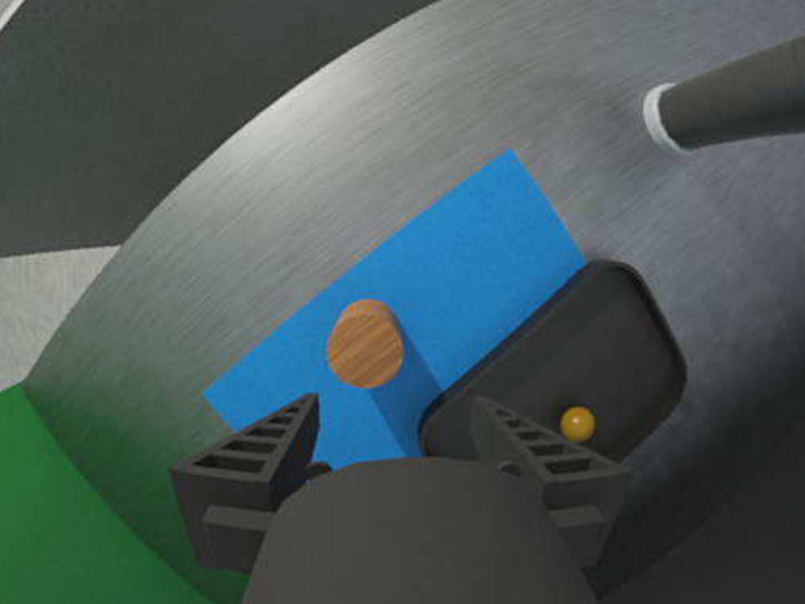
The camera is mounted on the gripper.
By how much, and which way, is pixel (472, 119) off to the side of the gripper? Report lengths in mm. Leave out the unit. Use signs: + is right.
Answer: 86
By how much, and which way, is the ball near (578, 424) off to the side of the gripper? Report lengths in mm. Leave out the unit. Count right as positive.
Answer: 207
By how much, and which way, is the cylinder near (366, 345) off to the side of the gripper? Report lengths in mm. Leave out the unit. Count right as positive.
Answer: -18
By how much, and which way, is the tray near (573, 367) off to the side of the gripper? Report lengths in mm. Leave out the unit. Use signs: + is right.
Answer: 209
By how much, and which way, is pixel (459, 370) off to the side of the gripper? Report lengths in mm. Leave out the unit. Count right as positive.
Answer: 77
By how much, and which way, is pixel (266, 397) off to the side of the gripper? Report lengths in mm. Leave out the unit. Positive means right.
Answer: -131
